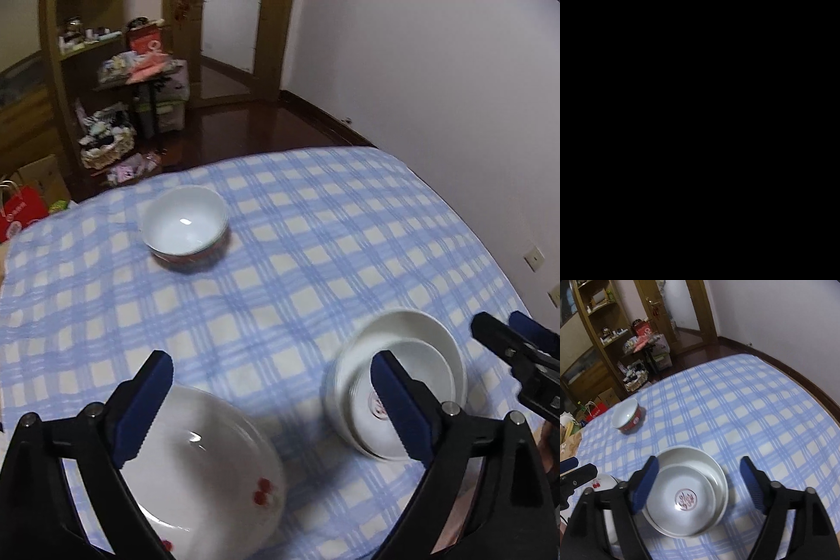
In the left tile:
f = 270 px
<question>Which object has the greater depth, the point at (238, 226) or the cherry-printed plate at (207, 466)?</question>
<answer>Farther: the point at (238, 226)</answer>
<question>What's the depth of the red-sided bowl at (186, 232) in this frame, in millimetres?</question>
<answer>Depth: 337 millimetres.</answer>
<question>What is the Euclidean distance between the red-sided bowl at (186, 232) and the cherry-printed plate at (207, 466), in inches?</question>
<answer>Close to 11.1 inches.</answer>
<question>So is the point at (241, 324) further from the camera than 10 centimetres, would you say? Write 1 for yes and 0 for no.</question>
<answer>1</answer>
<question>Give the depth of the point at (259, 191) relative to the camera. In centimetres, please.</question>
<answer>Close to 39.6 centimetres.</answer>
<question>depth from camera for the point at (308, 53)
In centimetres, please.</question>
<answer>About 137.4 centimetres.</answer>
